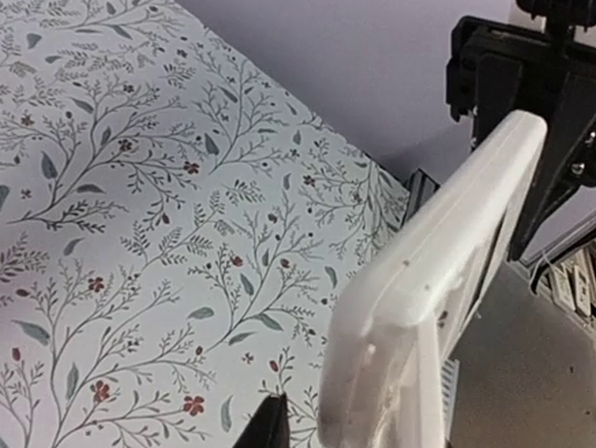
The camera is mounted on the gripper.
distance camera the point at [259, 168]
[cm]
About 55.0 cm

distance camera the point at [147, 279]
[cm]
About 38.6 cm

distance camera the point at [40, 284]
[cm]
About 32.7 cm

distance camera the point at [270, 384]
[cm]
About 39.1 cm

